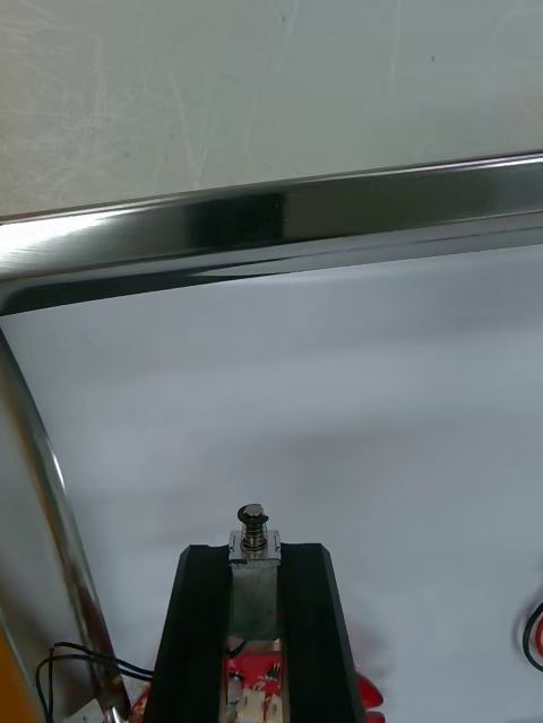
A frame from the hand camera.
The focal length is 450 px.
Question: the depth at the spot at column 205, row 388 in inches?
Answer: 5.0

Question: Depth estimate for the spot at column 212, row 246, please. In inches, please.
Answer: 3.4

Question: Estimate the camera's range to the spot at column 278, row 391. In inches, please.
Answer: 5.1

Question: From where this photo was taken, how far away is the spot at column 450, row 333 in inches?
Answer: 5.0

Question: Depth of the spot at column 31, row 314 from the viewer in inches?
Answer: 4.6

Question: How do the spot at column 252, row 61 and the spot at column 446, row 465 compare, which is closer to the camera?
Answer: spot at column 252, row 61

